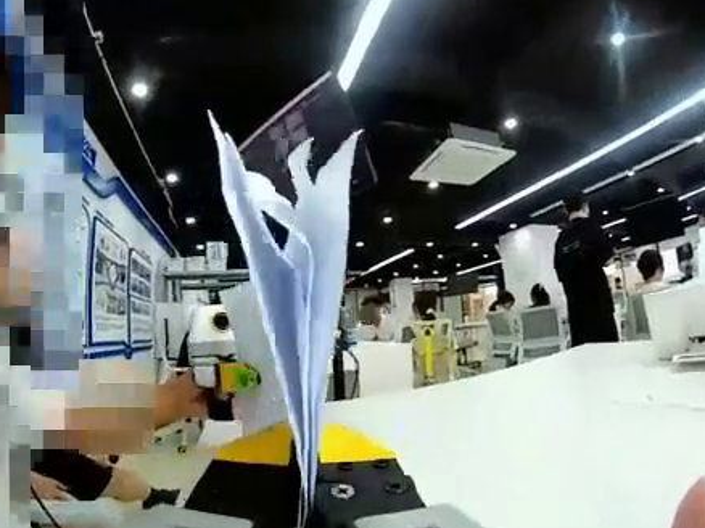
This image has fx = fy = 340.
point 79,78 range from camera - 1.69 m
point 232,42-point 118,205 closer to camera - point 232,42
distance between point 422,126 and point 494,192 - 2.11 m
point 422,126 range from camera - 3.23 m
depth of point 197,202 - 4.39 m
